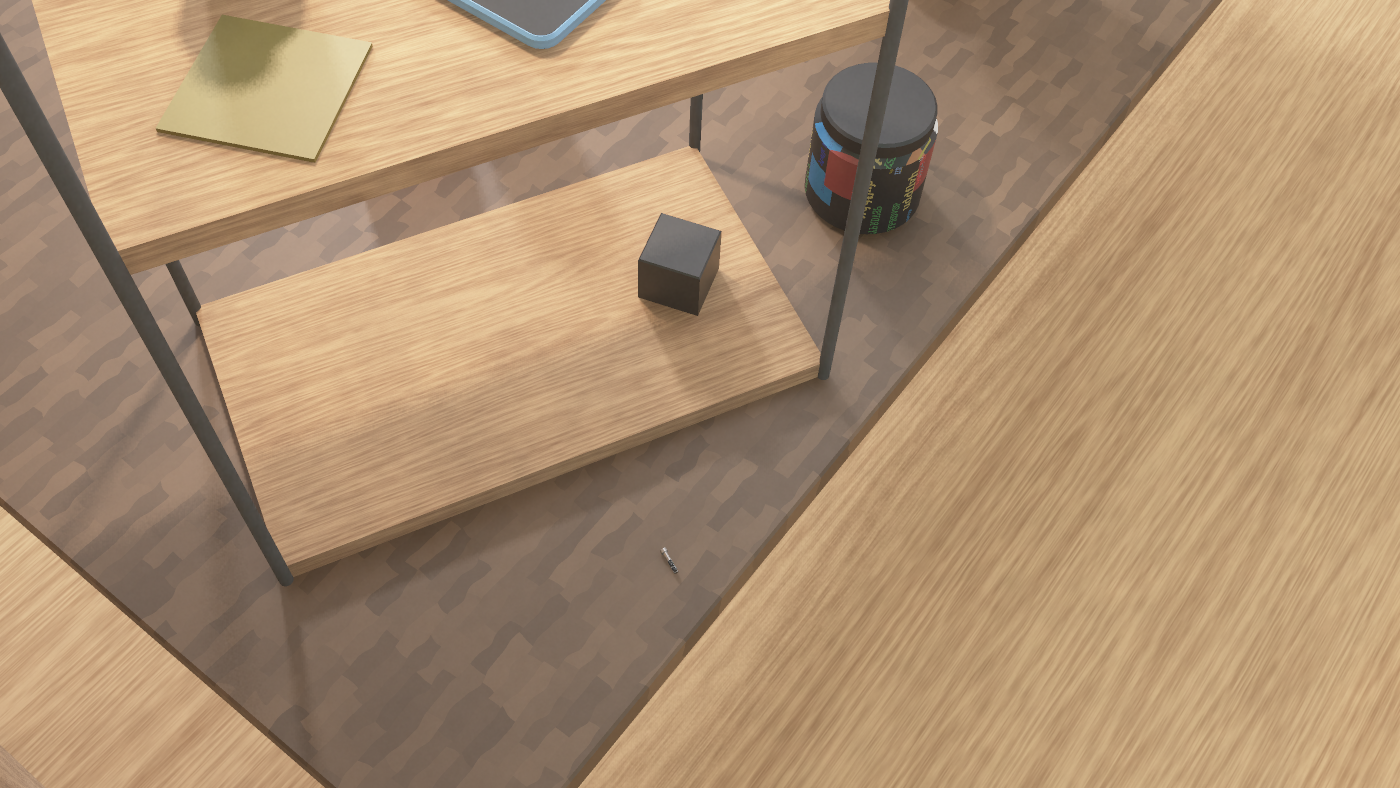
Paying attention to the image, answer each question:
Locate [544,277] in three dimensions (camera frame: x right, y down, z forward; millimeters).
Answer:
(-111, -83, 971)

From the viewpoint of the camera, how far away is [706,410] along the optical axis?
0.923m

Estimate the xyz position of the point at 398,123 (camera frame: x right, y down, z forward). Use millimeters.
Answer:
(-137, -123, 620)

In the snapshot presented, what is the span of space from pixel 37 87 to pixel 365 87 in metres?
0.585

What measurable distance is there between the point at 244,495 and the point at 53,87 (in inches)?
19.89

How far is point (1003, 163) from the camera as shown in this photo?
1.065 meters

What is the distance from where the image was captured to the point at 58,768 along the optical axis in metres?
1.574

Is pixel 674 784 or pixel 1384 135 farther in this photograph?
pixel 1384 135

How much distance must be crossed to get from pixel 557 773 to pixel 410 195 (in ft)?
1.502

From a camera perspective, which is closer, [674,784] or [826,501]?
[674,784]

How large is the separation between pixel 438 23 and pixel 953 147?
530 mm

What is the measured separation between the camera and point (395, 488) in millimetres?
879

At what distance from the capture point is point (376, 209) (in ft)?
3.348

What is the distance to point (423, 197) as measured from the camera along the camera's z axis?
1.028 metres

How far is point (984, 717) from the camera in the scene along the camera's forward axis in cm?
164.2

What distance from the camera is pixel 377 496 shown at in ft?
2.871

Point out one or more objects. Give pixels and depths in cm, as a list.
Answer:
- tile [266, 88]: 62.5 cm
- block [679, 264]: 92.5 cm
